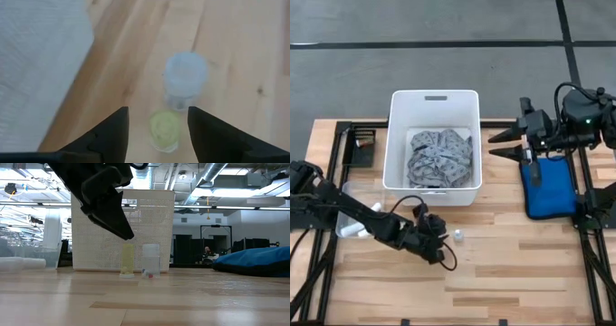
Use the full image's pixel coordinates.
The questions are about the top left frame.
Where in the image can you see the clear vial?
[186, 77]

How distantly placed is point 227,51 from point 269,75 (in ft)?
0.162

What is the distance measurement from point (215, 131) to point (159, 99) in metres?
0.116

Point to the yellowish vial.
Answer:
[164,130]

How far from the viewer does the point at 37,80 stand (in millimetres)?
147

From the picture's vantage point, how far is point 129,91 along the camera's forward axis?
19.7 cm

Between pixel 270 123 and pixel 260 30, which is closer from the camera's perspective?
pixel 270 123

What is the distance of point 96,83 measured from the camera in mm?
204

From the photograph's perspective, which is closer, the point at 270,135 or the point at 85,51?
the point at 270,135

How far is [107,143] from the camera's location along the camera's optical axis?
0.064m

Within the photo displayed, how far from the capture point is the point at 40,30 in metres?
0.136

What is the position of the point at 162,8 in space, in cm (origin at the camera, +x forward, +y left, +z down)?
(24.6, -2.3, -9.7)

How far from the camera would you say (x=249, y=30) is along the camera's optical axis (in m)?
0.219

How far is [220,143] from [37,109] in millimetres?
149

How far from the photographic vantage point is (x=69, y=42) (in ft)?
0.579

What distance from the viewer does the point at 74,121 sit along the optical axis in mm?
187

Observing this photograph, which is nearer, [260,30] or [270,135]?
[270,135]

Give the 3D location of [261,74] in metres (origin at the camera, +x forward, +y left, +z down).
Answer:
(0.193, -0.122, -0.007)

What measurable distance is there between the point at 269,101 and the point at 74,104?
197 millimetres
